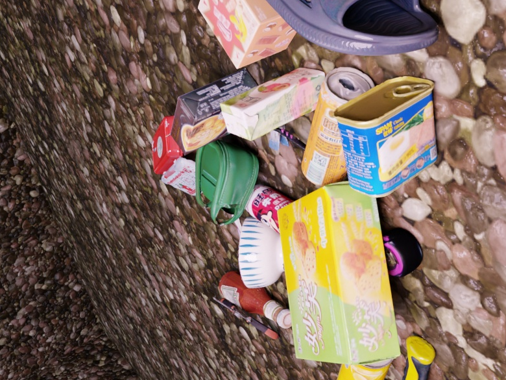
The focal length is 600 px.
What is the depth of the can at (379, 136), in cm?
58.5
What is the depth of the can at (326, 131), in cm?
68.8
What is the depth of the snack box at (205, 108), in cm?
86.4
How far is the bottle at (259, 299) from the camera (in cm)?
113.9
